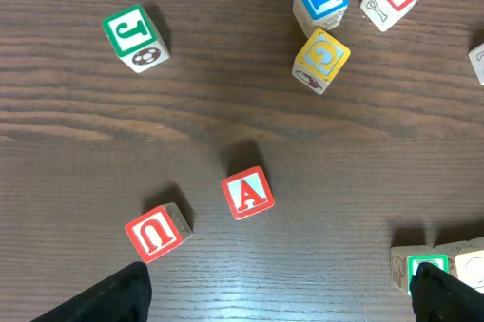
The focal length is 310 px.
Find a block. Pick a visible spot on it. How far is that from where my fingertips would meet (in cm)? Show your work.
Where the fingertips would meet: at (275, 280), depth ≈ 9.5 cm
Block: at (129, 28), depth ≈ 21.3 cm
Ahead = object depth - fingertip depth = 21.3 - 9.5 = 11.8 cm
Right of the fingertips ≈ -10.3 cm
Down from the fingertips ≈ -13.3 cm
Straight-line distance = √(ahead² + right² + down²) = √(11.8² + (-10.3)² + (-13.3)²) = 20.5 cm
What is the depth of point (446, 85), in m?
0.254
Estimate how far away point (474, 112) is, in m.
0.255
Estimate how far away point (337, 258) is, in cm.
24.6
